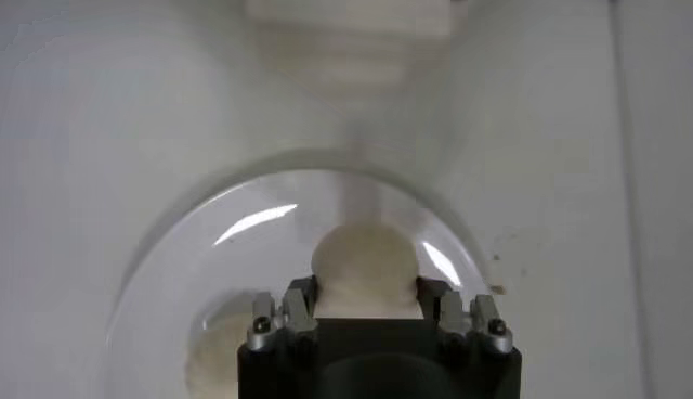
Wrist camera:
The spot at (534, 291) has a depth from the camera of 344 mm.
Looking through the camera, the spot at (86, 257) is about 288 mm away.
The camera's distance to the spot at (185, 381) comes out to 287 mm.
The distance from the spot at (220, 198) to the spot at (131, 150) is 88 mm.
From the look of it, the spot at (527, 380) is 335 mm from the camera.
From where the picture was taken, the spot at (220, 198) is about 294 mm away.
The spot at (131, 150) is at a depth of 300 mm.
